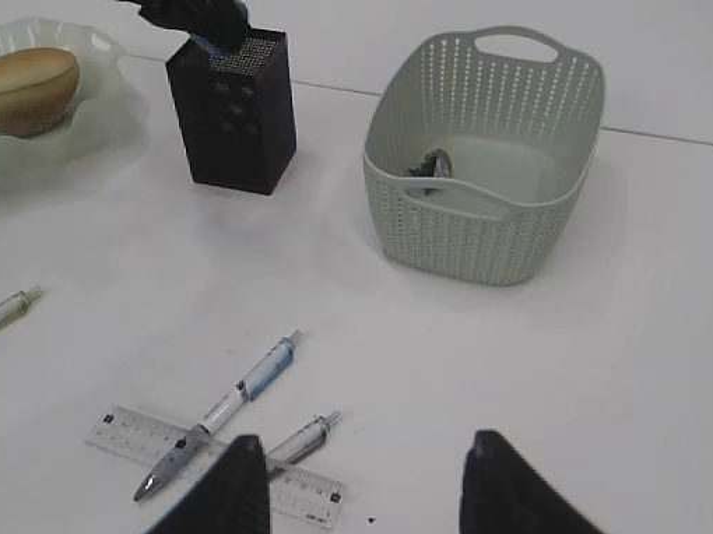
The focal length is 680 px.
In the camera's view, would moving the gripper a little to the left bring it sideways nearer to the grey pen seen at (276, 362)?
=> Yes
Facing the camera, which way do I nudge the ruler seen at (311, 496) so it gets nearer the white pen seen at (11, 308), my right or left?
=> Right
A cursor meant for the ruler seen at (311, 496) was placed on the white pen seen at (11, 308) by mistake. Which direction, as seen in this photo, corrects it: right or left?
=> Right
